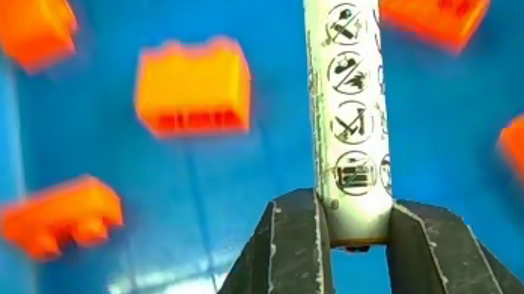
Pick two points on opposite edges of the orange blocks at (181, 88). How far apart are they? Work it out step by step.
Physical size: about 3.5 cm
Endpoints: (135, 93), (250, 83)
Apparent size = sqrt((250 - 135)^2 + (93 - 83)^2) = 115 px
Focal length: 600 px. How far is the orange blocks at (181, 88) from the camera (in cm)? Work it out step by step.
Distance from the camera = focal length * physical size / apparent size = 600 * 3.5 / 115 = 18.3 cm
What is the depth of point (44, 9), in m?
0.202
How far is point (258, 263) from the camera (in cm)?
7.8
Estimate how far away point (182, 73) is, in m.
0.181
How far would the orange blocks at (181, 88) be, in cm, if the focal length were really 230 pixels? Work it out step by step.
Distance from the camera = focal length * physical size / apparent size = 230 * 3.5 / 115 = 7.0 cm
